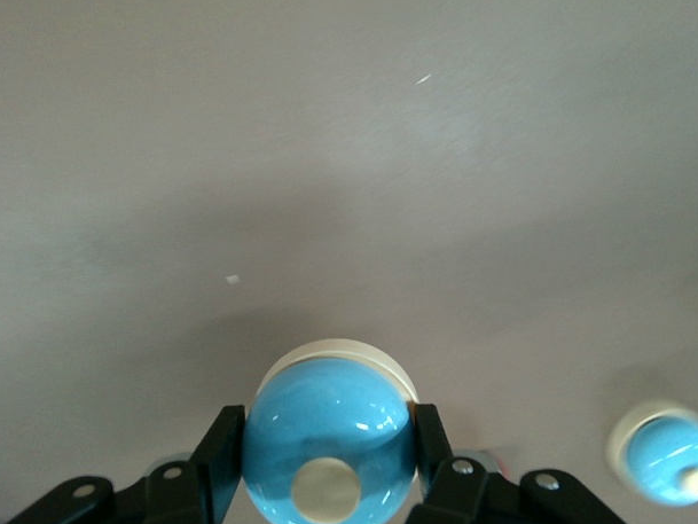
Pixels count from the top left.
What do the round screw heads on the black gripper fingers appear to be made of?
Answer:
They appear to be made of metal.
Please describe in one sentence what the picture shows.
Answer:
A black two-fingered gripper is positioned around a glossy blue bell with a cream base and button on a plain grey surface, with a second similar bell partly visible at the right edge.
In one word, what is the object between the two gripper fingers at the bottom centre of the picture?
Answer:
Bell
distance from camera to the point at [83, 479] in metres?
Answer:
0.107 metres.
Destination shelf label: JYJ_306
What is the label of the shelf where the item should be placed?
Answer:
JYJ_306
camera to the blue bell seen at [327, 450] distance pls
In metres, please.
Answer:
0.126 metres.
